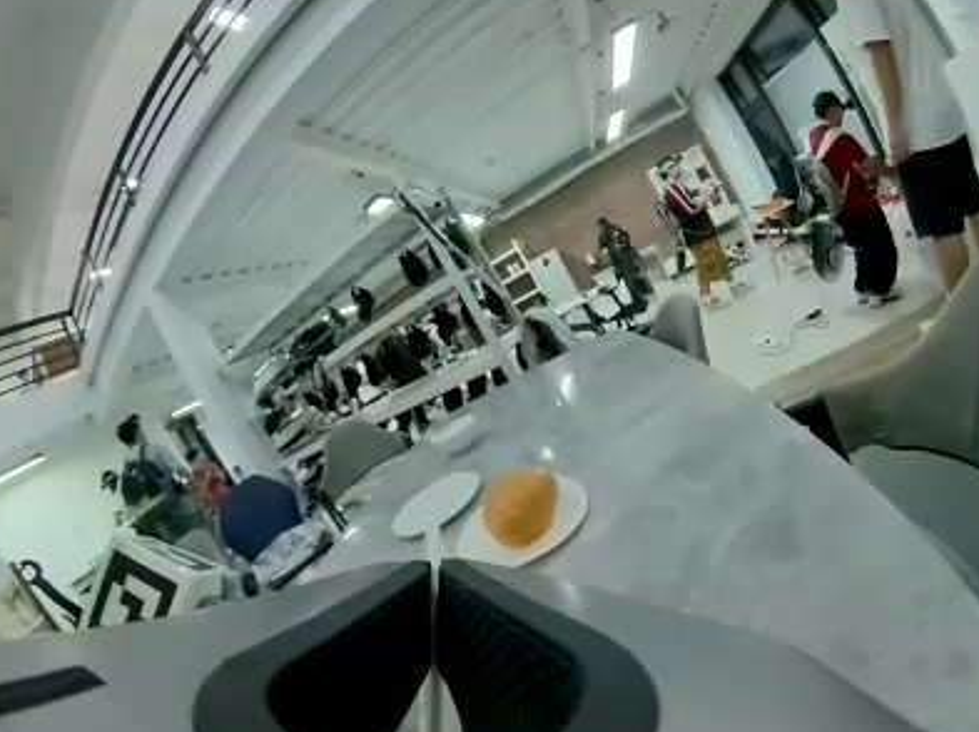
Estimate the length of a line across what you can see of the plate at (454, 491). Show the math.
Real size ≈ 15.6 cm
Edge pixels: (394, 529), (478, 480)
Apparent size = sqrt((478 - 394)^2 + (529 - 480)^2) = 97 px
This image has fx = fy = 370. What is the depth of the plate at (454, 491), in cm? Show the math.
Distance = focal length * real size / apparent size = 370 * 15.6 / 97 = 59.5 cm
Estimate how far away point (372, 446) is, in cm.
187.5
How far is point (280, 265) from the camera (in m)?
4.161
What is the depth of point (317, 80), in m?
1.562
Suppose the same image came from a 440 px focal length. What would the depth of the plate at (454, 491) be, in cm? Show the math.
Distance = focal length * real size / apparent size = 440 * 15.6 / 97 = 70.8 cm
